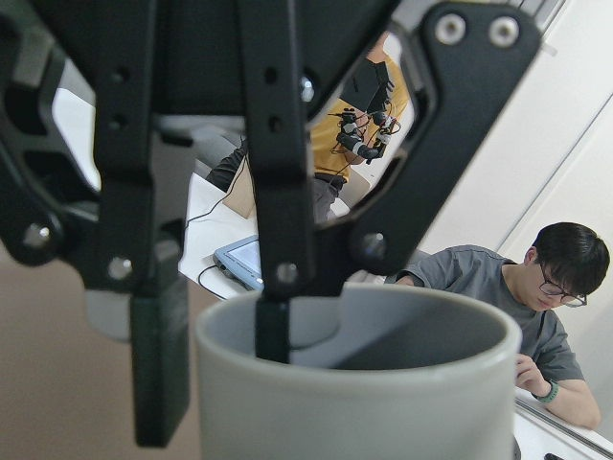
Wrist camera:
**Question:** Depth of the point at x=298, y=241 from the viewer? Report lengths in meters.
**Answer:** 0.099 m

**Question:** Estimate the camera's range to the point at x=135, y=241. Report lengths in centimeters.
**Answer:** 10.4 cm

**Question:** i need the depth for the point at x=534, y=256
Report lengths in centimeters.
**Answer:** 124.7 cm

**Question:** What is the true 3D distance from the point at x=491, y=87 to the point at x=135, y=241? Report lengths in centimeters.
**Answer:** 8.5 cm

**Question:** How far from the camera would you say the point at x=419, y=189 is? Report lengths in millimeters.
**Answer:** 96 mm

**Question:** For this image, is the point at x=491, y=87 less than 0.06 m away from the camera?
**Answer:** no

